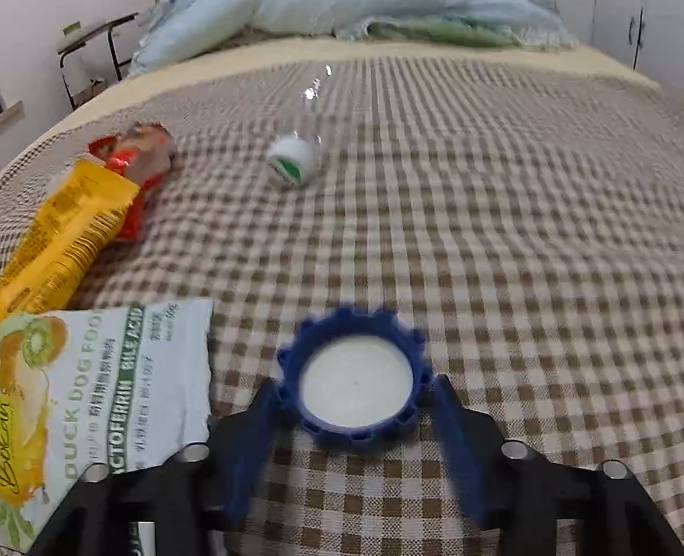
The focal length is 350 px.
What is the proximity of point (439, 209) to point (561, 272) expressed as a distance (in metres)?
0.074

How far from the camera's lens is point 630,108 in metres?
0.314

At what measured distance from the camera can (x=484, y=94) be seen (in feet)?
1.051

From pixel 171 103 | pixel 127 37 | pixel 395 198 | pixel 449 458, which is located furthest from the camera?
pixel 127 37

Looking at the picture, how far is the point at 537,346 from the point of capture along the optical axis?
0.123 metres

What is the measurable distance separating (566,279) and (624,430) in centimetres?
7.6

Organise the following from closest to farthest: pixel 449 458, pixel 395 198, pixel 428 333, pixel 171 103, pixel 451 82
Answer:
1. pixel 449 458
2. pixel 428 333
3. pixel 395 198
4. pixel 451 82
5. pixel 171 103

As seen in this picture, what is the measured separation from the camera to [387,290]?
0.152 m

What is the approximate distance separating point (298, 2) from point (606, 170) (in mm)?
884

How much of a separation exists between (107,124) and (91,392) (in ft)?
1.978

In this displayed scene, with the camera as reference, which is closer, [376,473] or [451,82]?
[376,473]

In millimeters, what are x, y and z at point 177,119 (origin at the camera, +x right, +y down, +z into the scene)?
(-210, -203, 383)

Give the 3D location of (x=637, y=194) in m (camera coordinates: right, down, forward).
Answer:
(0.209, -0.063, 0.182)

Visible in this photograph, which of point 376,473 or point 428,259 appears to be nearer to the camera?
point 376,473

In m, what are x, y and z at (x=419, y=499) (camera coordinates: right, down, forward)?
(0.023, 0.068, 0.092)

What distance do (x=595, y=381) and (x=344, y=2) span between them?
86.8cm

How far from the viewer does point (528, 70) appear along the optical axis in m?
0.406

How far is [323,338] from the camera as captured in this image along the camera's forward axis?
0.425 ft

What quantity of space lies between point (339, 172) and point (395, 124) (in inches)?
3.38

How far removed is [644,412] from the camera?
3.63 inches

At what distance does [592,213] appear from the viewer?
0.172 m

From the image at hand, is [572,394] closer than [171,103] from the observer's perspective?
Yes

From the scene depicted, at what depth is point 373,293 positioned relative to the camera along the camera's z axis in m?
0.152
